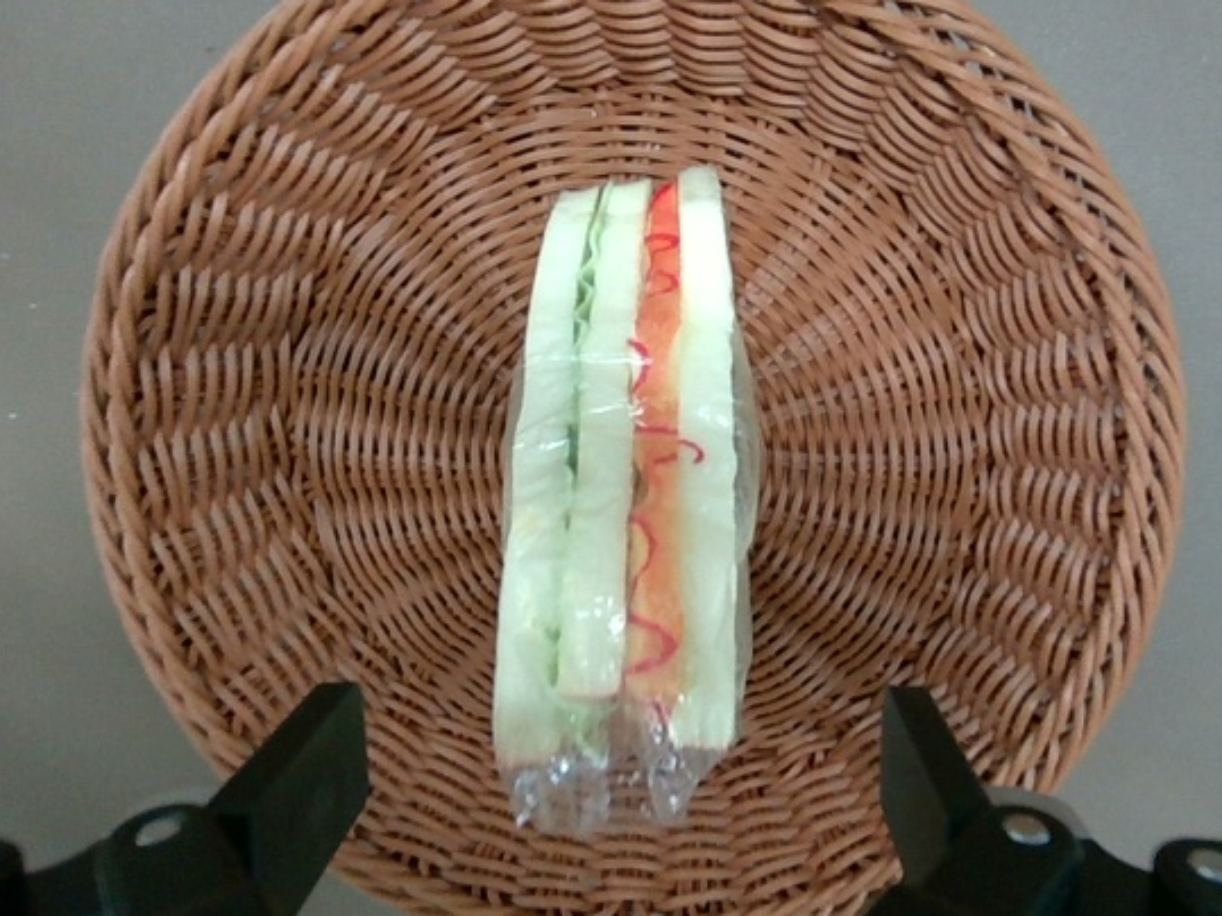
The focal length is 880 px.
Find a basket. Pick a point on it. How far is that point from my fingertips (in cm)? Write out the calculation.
Where the fingertips would meet: at (630, 699), depth ≈ 16.3 cm
Basket: at (985, 316), depth ≈ 25.7 cm
Ahead = object depth - fingertip depth = 25.7 - 16.3 = 9.4 cm
Right of the fingertips ≈ 9.7 cm
Down from the fingertips ≈ -8.2 cm
Straight-line distance = sqrt(ahead^2 + right^2 + down^2) = sqrt(9.4^2 + 9.7^2 + (-8.2)^2) = 15.8 cm
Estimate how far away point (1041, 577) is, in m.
0.25
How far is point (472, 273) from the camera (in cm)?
26.3
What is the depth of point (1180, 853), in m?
0.10
